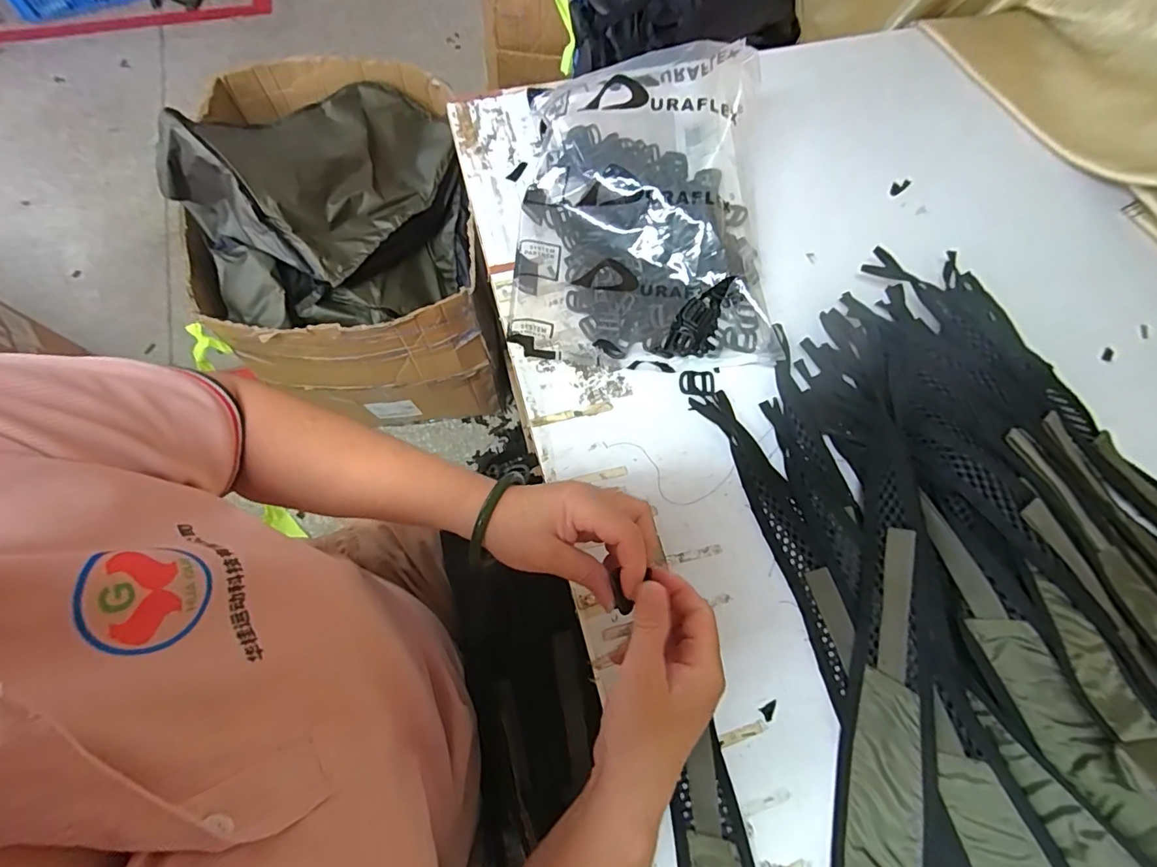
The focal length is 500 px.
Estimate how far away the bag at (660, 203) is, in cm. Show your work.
Edge pixels: (647, 53), (647, 361)
Physical size ≈ 33.0 cm
Apparent size = 361 − 53 = 308 px
Depth = focal length × physical size / apparent size = 500 × 33.0 / 308 = 53.6 cm
